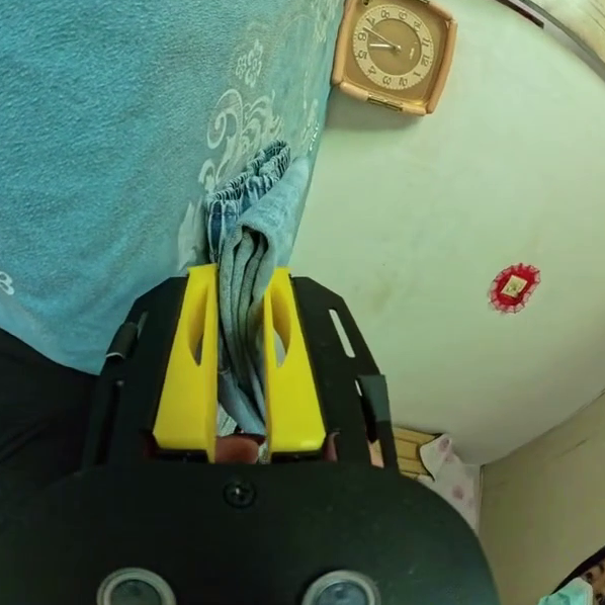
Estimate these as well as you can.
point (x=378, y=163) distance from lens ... 121 centimeters
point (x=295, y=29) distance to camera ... 32 centimeters
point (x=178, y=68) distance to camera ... 12 centimeters
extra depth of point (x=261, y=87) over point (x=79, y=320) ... 12 centimeters
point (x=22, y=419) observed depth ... 14 centimeters
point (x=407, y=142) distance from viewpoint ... 113 centimeters
